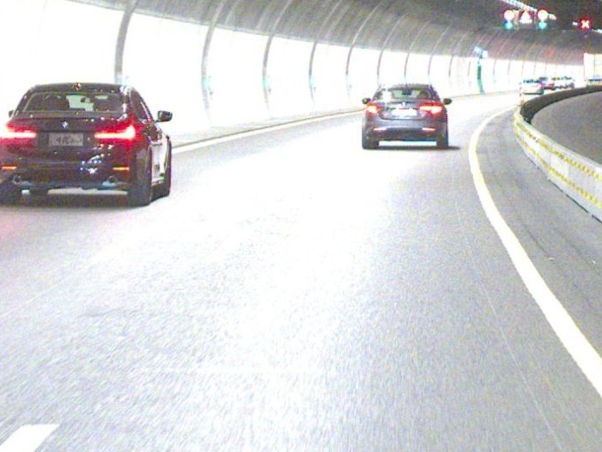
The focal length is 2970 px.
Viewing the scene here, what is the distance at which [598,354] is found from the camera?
646 inches

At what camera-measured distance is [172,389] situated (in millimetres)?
14666

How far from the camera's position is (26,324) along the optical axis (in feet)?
59.7

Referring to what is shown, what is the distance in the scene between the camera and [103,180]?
3380 cm

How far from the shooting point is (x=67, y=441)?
1253 cm

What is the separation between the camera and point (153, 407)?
1372 cm

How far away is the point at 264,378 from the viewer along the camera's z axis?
50.1 feet

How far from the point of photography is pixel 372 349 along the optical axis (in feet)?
55.1

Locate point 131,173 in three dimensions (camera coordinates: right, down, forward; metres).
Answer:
(-1.90, -0.58, 33.40)

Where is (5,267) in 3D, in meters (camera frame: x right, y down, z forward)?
(-2.35, 0.32, 23.72)

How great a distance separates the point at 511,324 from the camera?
18442 millimetres
